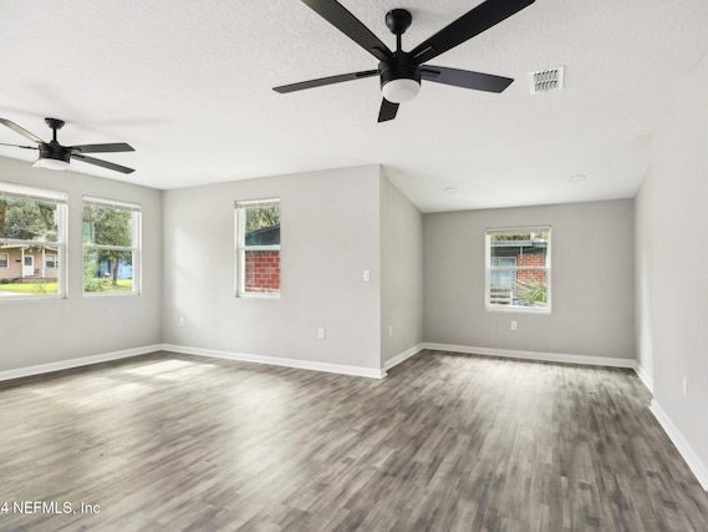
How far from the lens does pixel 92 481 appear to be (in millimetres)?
2374

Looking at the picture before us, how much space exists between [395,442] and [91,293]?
487 centimetres

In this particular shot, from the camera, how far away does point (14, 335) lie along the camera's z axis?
184 inches

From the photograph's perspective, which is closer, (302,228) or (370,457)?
(370,457)

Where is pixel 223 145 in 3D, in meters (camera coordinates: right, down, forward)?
(-1.39, -1.29, 4.11)

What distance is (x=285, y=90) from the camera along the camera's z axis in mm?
2214

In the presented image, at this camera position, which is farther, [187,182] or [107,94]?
[187,182]

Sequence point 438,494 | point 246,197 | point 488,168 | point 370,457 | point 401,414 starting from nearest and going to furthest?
point 438,494, point 370,457, point 401,414, point 488,168, point 246,197

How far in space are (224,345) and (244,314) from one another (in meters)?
0.63

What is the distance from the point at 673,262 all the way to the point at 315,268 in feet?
12.1

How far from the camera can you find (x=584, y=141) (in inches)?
145

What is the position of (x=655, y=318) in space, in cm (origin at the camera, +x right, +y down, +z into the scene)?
(269, 47, 337)

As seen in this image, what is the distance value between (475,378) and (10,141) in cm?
576

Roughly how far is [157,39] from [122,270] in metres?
4.60

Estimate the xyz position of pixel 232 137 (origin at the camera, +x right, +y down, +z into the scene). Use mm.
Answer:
(-1222, -1288, 3872)

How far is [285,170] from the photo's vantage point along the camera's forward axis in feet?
16.7

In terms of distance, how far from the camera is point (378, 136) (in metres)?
3.75

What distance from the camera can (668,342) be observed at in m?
2.98

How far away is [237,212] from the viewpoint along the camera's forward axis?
5.77 m

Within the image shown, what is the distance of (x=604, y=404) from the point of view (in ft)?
12.2

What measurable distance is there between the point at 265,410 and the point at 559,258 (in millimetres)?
4690

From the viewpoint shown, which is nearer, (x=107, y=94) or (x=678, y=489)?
(x=678, y=489)

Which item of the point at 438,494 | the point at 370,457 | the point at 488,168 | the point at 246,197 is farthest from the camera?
the point at 246,197
